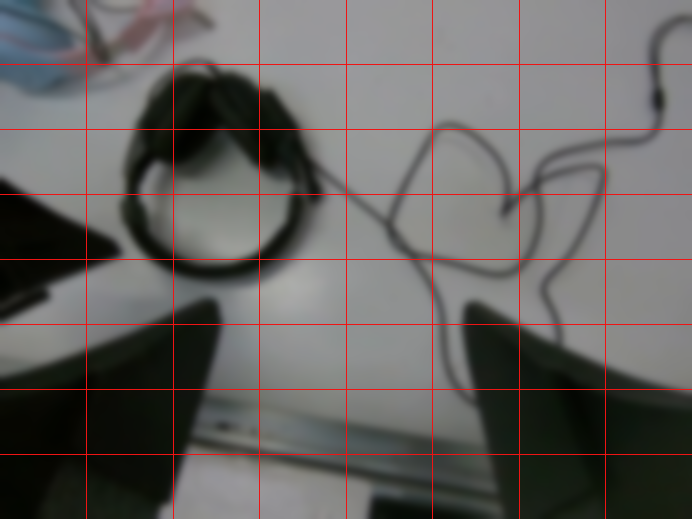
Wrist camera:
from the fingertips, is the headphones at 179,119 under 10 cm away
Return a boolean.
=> False
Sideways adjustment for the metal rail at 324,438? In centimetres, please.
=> left 2.2
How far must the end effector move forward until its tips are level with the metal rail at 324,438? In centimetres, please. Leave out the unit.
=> 3.9
